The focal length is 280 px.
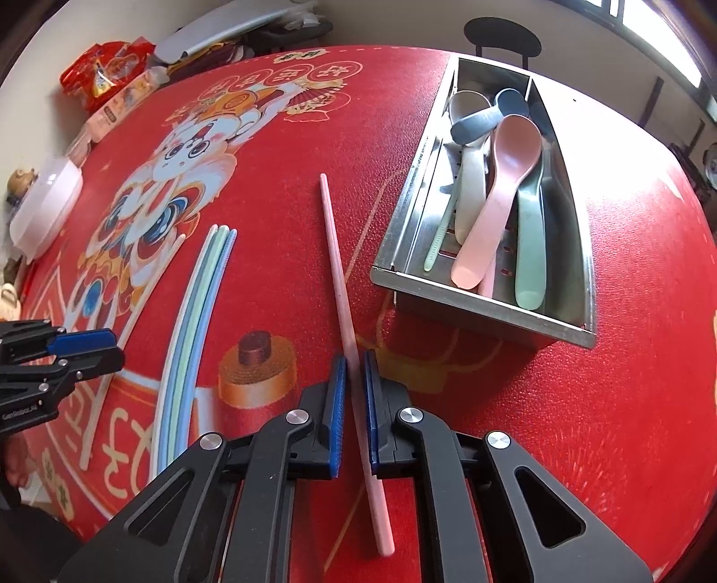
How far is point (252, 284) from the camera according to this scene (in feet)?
0.504

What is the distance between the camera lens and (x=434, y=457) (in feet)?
0.199

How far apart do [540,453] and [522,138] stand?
0.196m

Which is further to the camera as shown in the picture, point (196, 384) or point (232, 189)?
point (232, 189)

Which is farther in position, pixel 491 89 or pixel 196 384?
pixel 491 89

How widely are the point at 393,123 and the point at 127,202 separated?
11.66 inches

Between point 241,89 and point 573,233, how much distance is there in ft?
1.395

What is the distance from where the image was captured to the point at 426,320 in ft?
0.431

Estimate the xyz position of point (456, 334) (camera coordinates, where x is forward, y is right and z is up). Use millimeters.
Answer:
(127, 50, -18)

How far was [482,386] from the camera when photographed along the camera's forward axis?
0.115 meters

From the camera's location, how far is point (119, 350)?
0.438 ft

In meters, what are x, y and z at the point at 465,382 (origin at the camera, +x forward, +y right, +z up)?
(0.117, 0.052, -0.039)

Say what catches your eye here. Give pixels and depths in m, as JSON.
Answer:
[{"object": "metal tray", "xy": [489, 309], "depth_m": 0.089}]

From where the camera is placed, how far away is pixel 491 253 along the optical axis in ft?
0.409

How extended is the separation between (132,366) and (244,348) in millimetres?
98

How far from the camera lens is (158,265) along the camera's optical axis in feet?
0.569

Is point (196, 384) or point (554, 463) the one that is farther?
point (196, 384)

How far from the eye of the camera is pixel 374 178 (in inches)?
6.86
